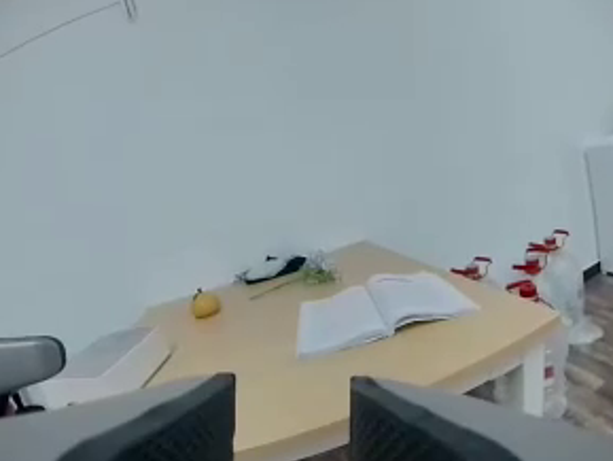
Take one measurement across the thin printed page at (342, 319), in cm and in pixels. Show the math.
Physical span ≈ 17.0 cm
Edge pixels: (298, 333), (375, 310)
Span in pixels = √((375 - 298)² + (333 - 310)²) = 80 px
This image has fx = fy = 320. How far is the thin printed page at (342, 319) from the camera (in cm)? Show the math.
Depth = focal length × physical span / span in pixels = 320 × 17.0 / 80 = 68.0 cm
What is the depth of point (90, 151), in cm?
121.0
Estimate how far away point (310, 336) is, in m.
0.629
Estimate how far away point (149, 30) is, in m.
1.215
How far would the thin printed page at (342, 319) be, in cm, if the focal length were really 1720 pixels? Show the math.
Depth = focal length × physical span / span in pixels = 1720 × 17.0 / 80 = 365.5 cm
